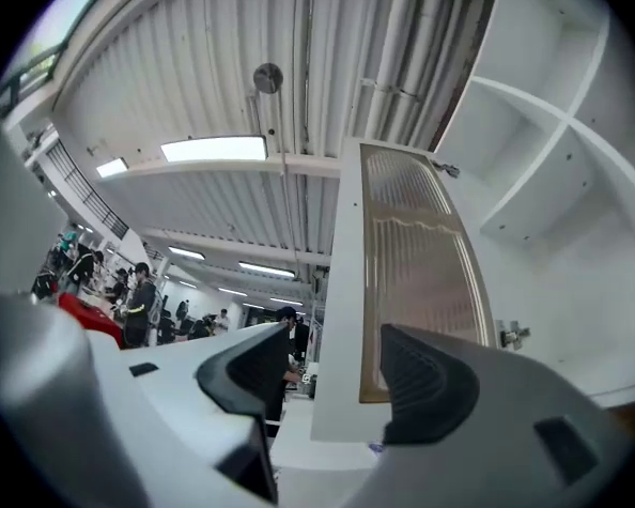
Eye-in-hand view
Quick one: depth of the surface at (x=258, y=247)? about 327 cm
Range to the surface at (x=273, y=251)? about 323 cm
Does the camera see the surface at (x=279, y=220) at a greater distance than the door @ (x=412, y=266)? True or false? true
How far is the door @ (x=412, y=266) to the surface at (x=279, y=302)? about 427 cm
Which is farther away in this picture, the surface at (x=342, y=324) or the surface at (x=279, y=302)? the surface at (x=279, y=302)
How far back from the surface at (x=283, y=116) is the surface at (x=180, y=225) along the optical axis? about 197 cm
